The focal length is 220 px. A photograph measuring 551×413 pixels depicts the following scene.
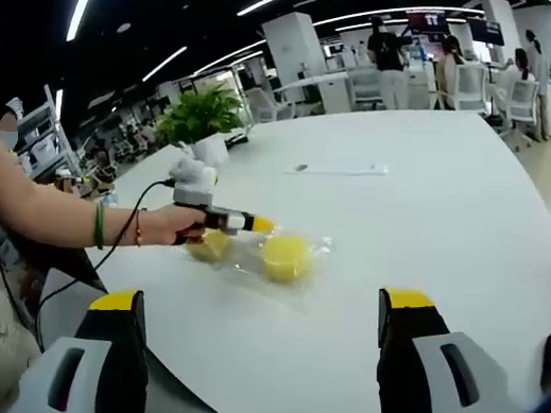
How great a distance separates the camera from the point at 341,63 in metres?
4.463

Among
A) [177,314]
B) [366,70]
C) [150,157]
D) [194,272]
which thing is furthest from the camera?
[366,70]

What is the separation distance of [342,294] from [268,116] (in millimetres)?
3208

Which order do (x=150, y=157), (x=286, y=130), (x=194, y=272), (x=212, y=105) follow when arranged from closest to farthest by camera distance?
1. (x=194, y=272)
2. (x=212, y=105)
3. (x=286, y=130)
4. (x=150, y=157)

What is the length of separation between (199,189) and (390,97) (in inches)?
120.39

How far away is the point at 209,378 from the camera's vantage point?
231mm

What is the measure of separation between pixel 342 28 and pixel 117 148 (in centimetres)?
678.5

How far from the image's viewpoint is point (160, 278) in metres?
0.430

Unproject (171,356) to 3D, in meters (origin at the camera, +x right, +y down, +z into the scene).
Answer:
(-0.158, 0.241, 0.267)

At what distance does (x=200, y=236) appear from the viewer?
393 mm

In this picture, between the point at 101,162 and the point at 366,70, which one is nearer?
the point at 366,70

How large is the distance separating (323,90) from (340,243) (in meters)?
3.100

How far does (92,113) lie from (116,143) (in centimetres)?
113.0

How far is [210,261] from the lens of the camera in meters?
0.439

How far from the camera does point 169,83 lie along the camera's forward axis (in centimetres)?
479.0

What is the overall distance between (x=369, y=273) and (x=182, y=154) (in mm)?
1376

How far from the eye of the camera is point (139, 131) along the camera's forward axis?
16.046 ft

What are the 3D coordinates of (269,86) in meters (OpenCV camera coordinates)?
(-0.125, -2.944, 4.942)

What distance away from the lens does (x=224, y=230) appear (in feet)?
1.263

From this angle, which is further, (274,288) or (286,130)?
(286,130)

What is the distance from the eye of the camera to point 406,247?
32.3 centimetres

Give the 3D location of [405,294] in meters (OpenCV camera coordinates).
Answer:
(0.062, 0.043, 0.088)
